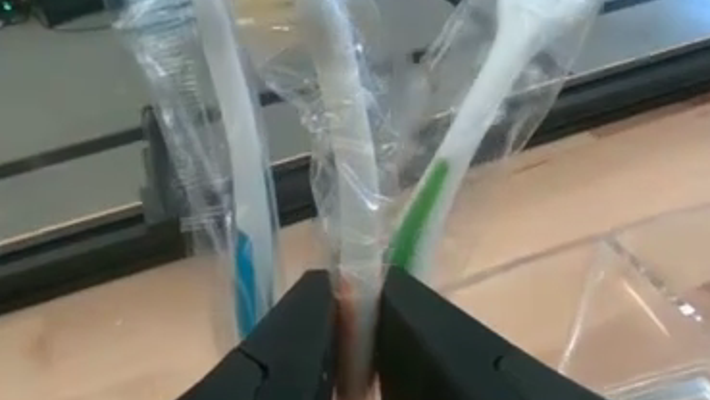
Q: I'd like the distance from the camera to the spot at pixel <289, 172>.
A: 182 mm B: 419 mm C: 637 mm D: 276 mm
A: D: 276 mm
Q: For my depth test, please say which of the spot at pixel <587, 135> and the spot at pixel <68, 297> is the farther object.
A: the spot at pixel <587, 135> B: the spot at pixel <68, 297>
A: A: the spot at pixel <587, 135>
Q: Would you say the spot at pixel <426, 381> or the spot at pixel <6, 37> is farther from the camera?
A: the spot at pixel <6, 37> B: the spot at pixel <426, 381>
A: A: the spot at pixel <6, 37>
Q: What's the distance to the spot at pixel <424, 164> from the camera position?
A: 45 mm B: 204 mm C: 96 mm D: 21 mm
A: C: 96 mm
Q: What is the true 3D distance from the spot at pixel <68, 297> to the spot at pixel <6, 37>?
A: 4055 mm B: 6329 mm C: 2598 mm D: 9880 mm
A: C: 2598 mm
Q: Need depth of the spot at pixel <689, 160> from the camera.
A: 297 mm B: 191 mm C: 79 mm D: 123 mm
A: A: 297 mm
